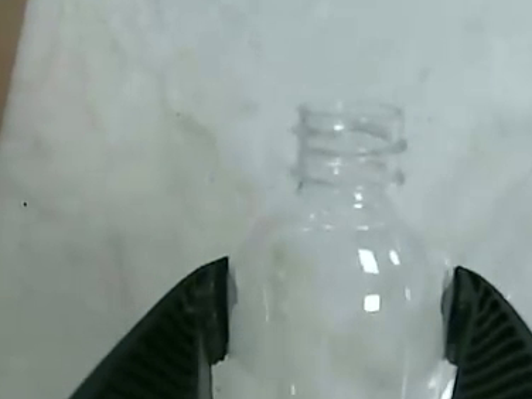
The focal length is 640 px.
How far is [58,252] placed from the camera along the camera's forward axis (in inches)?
8.17

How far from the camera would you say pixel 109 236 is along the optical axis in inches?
8.15

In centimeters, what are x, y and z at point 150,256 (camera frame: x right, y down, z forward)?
(-3.5, 1.8, 20.4)

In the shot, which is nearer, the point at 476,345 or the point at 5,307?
the point at 476,345

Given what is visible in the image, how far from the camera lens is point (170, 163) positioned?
8.33 inches

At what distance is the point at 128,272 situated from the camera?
20.3 cm

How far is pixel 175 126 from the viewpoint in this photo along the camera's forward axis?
0.21m

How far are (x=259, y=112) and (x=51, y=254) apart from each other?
0.258 ft

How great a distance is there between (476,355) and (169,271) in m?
0.13

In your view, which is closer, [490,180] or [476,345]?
[476,345]

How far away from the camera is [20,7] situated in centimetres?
22.8

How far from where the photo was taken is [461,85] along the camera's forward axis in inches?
8.20

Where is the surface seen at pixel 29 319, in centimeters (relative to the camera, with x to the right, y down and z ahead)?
(-7.0, 3.6, 20.2)

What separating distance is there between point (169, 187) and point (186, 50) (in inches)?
1.91

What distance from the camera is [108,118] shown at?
219 millimetres

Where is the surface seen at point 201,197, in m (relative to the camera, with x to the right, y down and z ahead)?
(-0.020, -0.001, 0.207)

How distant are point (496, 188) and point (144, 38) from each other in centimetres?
12.8

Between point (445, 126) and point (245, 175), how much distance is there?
0.220 feet

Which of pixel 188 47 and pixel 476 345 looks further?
pixel 188 47

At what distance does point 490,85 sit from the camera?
207mm

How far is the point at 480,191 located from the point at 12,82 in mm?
158
